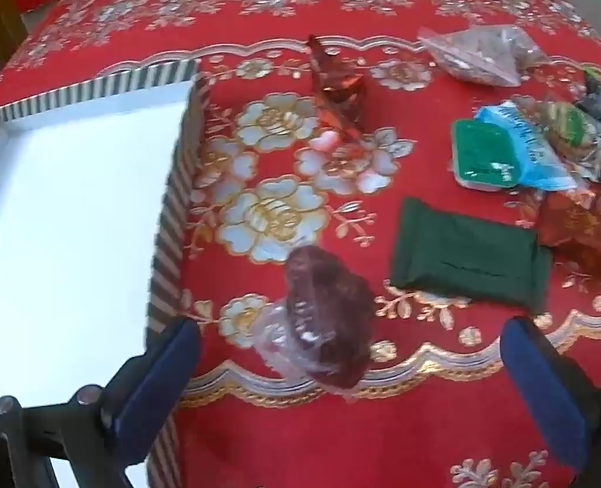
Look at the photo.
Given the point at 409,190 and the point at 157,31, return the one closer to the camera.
the point at 409,190

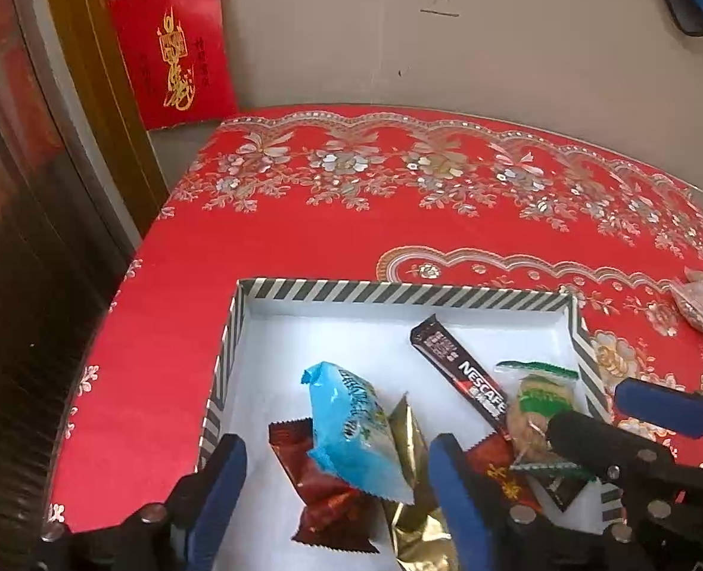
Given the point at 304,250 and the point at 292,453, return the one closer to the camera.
the point at 292,453

